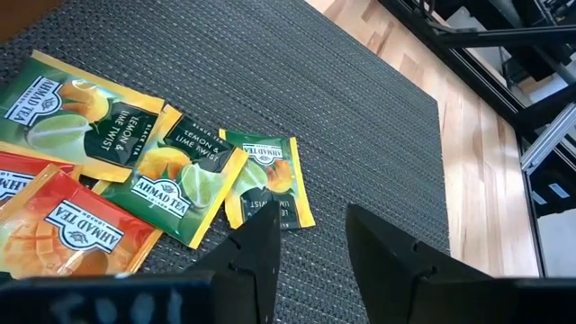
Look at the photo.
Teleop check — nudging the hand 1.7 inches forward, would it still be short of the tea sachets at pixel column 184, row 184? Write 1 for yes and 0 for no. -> 1
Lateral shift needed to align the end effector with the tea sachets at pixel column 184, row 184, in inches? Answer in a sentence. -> The horizontal offset in the image from the tool tip to the tea sachets at pixel column 184, row 184 is 3.0 inches left.
